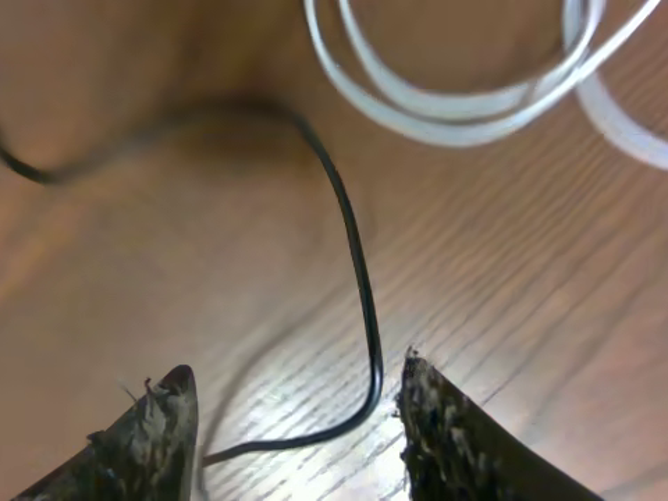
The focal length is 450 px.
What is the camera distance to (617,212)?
0.589 ft

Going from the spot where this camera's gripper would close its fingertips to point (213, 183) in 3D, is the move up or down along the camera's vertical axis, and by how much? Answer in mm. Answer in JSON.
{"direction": "up", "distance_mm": 60}

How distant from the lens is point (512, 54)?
0.168m

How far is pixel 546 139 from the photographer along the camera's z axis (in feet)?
0.569

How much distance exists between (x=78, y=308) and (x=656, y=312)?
22.6cm

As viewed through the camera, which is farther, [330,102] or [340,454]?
[340,454]

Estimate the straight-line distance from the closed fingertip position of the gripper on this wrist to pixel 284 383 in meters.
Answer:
0.090

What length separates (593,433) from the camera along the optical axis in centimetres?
19.3

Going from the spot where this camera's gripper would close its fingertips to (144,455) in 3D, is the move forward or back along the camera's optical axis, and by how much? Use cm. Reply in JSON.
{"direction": "back", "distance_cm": 3.3}

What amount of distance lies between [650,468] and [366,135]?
0.583 feet

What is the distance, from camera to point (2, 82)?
0.512ft

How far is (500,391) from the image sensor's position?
18.8cm

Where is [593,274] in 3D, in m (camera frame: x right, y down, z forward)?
(0.099, 0.009, 0.183)

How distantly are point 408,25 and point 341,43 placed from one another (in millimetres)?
25

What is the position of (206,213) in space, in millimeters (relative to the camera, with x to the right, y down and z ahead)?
(-49, -14, 169)

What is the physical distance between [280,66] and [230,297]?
0.292 ft

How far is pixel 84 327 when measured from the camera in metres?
0.173

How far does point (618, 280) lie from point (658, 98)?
68mm

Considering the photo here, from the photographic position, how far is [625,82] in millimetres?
172

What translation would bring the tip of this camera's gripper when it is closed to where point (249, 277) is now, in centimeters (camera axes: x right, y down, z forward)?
(-2.3, -2.4, 8.0)

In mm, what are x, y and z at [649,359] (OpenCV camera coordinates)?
(123, 43, 189)

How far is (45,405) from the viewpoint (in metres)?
0.176

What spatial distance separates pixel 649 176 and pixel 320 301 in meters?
0.130
